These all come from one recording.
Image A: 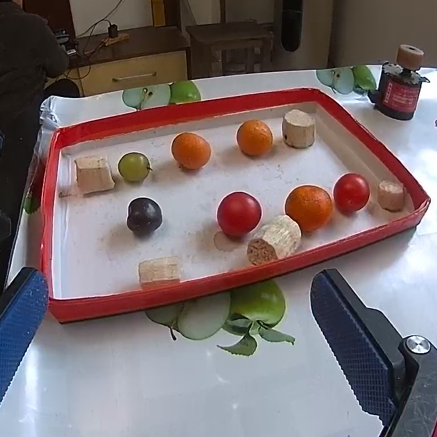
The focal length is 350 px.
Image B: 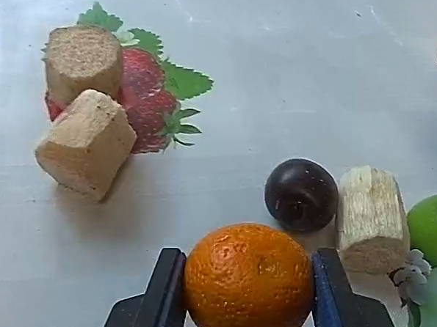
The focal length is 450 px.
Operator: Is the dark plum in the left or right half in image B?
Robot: right
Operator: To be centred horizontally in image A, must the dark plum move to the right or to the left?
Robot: right
